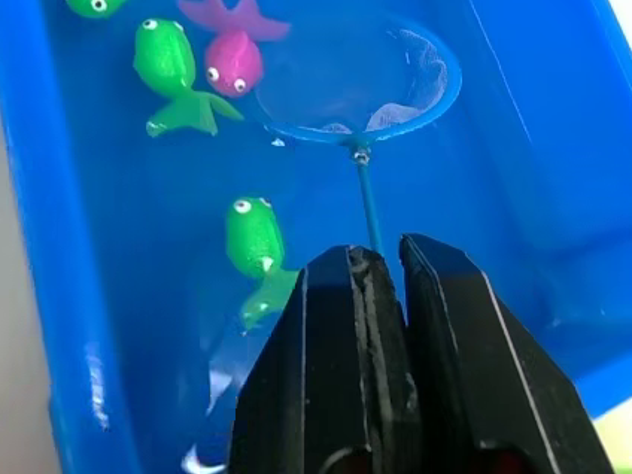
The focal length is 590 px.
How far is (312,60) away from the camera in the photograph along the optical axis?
0.196 meters

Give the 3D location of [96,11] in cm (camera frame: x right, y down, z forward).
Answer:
(-6.5, -6.7, 17.4)

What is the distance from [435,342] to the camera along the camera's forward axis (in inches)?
2.62

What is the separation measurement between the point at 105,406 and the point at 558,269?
0.176 m

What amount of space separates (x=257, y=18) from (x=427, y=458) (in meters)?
0.173

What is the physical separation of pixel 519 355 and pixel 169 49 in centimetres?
14.3

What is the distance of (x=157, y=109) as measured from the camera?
0.181m

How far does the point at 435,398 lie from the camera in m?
0.064

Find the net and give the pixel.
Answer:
[358,84]

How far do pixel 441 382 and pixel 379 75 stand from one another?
152mm

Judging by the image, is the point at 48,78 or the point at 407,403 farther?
the point at 48,78

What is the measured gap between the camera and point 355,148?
0.156 m

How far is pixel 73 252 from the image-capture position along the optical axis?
4.17 inches

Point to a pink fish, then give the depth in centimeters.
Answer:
(230, 55), 18.0 centimeters

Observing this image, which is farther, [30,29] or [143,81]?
[143,81]

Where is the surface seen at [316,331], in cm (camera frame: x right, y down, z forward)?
(0.0, 1.1, 6.8)

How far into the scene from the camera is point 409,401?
6.3 cm

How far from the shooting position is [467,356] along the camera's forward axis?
0.063 meters
